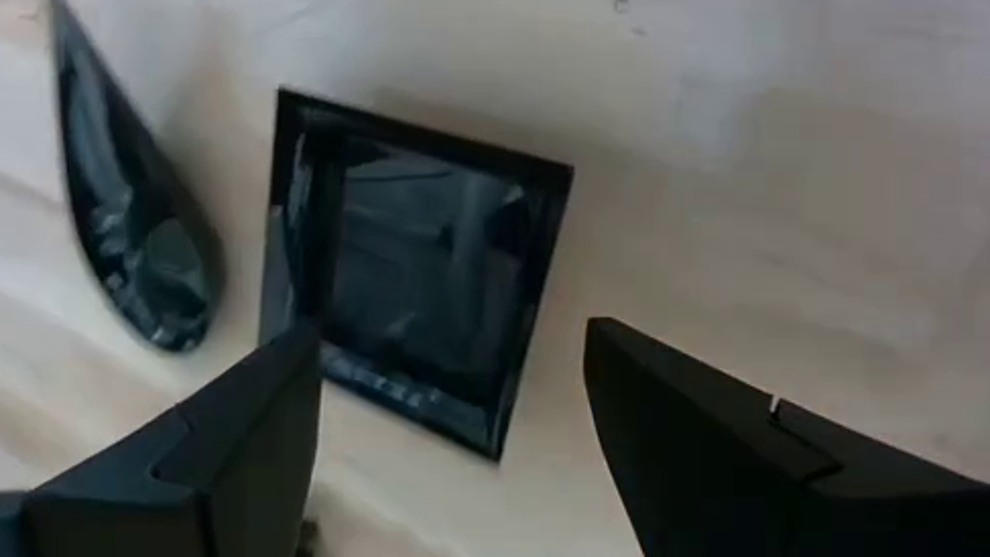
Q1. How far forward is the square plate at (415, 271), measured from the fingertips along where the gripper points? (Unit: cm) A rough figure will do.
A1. 3 centimeters.

